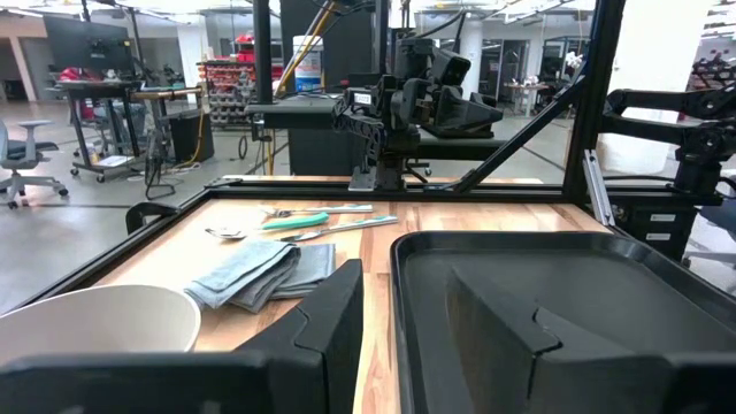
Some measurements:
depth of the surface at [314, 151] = 267.2 centimeters
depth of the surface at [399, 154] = 73.3 centimeters
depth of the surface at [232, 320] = 39.7 centimeters
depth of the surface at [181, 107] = 417.9 centimeters
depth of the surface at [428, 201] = 75.3 centimeters
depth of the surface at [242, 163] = 396.1 centimeters
